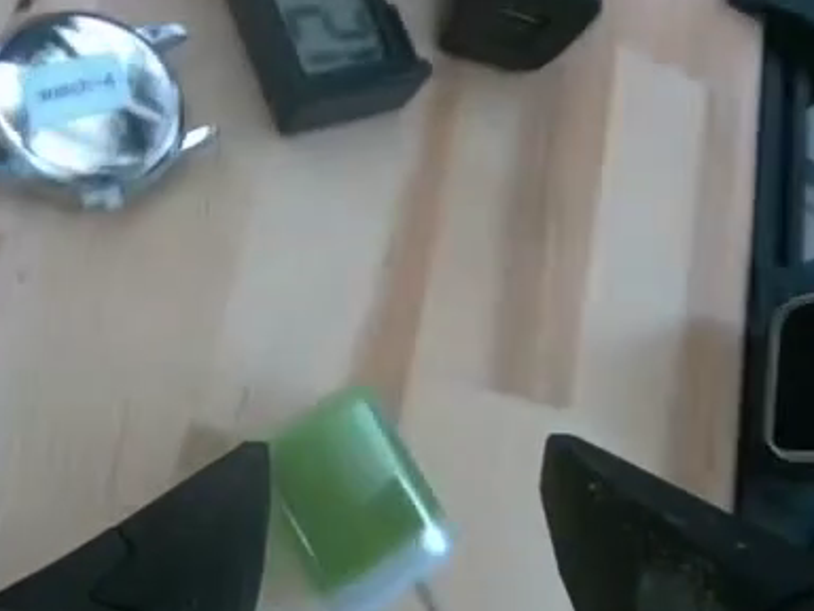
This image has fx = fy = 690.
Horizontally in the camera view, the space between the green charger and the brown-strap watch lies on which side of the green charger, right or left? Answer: left
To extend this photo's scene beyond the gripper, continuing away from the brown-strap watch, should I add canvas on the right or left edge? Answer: right
